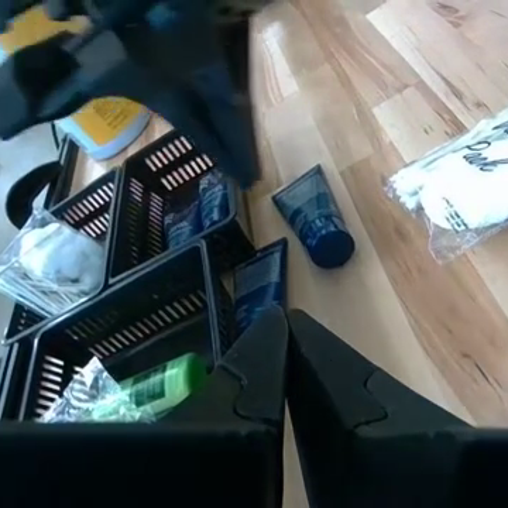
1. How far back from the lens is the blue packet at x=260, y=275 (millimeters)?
313 mm.
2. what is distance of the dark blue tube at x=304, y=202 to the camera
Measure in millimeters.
322 mm.
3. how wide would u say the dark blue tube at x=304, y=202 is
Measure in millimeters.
31 mm.
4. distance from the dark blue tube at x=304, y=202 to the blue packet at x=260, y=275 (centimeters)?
6.1 cm.
